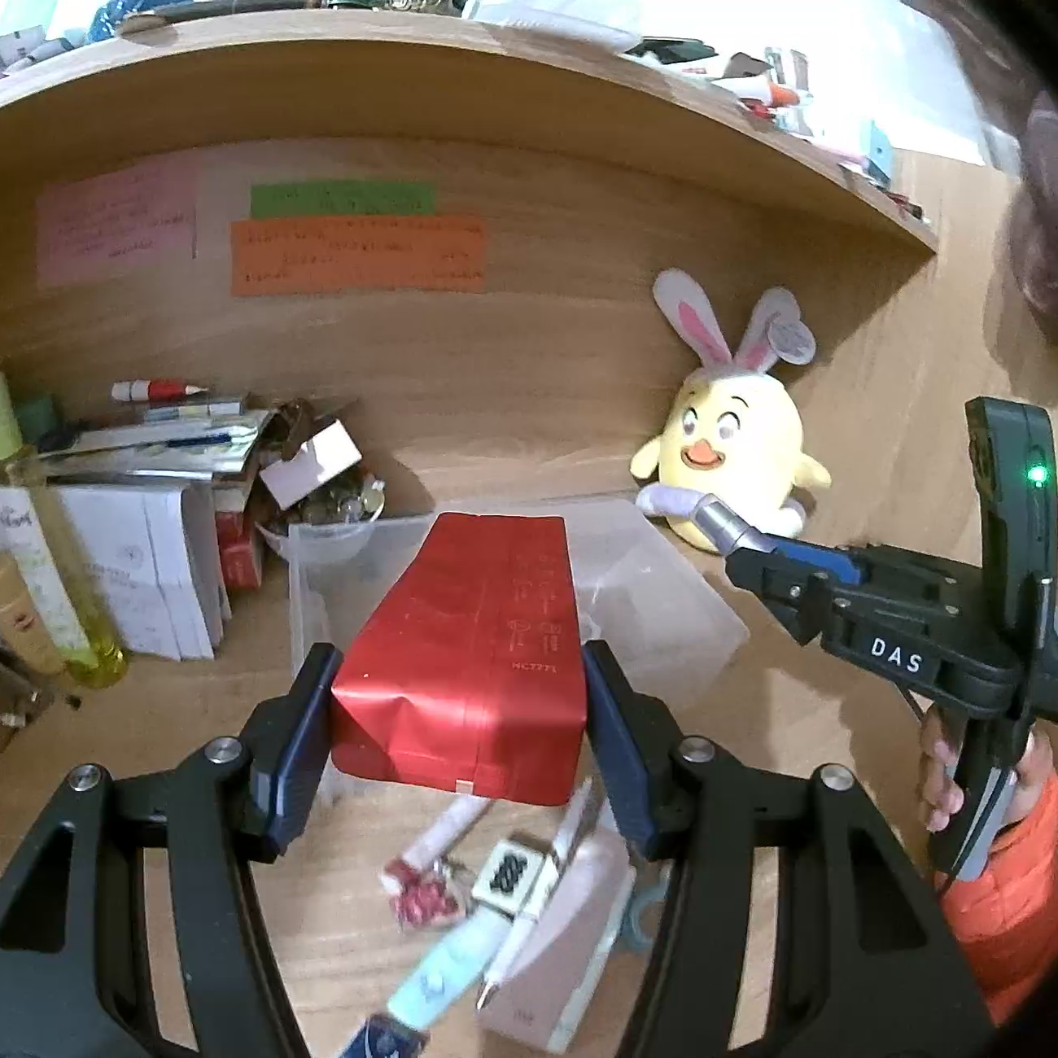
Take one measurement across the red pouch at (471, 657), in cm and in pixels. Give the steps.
True size ≈ 5.2 cm
Endpoints: (346, 652), (581, 662)
Apparent size = √((581 − 346)² + (662 − 652)²) = 235 px
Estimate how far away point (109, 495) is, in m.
0.23
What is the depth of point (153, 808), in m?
0.06
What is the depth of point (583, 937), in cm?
16.7
